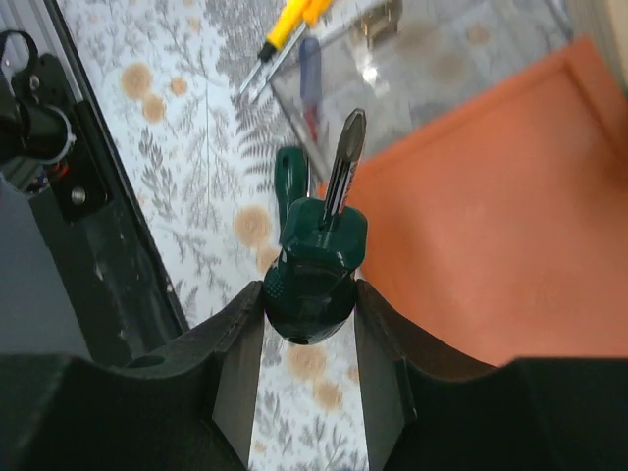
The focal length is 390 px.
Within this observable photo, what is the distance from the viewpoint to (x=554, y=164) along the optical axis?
202mm

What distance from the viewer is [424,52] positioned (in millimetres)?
355

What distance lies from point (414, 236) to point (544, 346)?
0.090 metres

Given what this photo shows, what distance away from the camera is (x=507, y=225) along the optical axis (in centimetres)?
20.9

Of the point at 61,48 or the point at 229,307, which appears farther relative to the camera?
the point at 61,48

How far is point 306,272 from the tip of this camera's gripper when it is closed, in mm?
25

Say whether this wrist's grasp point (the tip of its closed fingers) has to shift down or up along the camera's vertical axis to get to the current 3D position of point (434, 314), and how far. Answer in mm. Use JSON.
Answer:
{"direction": "down", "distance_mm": 23}

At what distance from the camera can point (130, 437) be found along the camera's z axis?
0.046 metres

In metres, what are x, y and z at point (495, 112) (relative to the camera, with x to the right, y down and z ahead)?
(0.098, -0.069, 0.208)

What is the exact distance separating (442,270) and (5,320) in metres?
0.546

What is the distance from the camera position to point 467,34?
1.135 feet

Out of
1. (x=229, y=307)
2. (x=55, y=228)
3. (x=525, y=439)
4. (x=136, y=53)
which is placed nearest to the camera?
(x=525, y=439)

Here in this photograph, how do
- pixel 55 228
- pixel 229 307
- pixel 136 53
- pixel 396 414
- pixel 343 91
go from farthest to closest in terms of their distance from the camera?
1. pixel 55 228
2. pixel 136 53
3. pixel 343 91
4. pixel 229 307
5. pixel 396 414

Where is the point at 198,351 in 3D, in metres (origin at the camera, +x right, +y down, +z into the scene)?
(-0.025, 0.024, 0.082)

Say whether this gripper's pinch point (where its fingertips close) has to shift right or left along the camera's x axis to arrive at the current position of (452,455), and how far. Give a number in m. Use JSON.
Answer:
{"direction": "right", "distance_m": 0.020}

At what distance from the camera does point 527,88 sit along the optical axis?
20.4 cm

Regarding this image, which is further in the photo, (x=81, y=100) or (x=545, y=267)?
(x=81, y=100)

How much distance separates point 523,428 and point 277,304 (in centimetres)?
10.6

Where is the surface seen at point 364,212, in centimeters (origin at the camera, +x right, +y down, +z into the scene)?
(2.9, -1.6, 22.7)

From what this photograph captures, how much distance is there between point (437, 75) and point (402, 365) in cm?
34.5

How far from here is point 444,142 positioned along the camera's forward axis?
8.47 inches

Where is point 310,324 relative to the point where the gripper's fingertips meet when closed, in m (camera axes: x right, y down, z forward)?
(0.000, 0.011, -0.014)

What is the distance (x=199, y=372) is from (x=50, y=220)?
0.503 m

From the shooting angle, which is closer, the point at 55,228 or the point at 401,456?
the point at 401,456

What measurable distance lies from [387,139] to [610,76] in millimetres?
190

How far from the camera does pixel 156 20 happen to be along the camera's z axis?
423 millimetres

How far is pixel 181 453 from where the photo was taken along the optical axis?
0.200 ft
